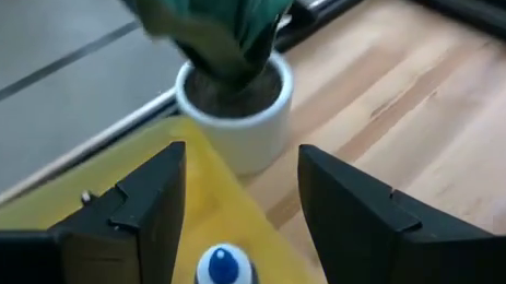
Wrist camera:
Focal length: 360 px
Input: What's the planar correction from the current tool axis to the blue bottle cap seen at 222,270? In cm, please.
Output: Shift it 0.7 centimetres left and 7.8 centimetres down.
Input: Along the tool's pointing axis, how far past the tip is the blue bottle cap seen at 222,270? In cm, please.
Output: Looks like 3.3 centimetres.
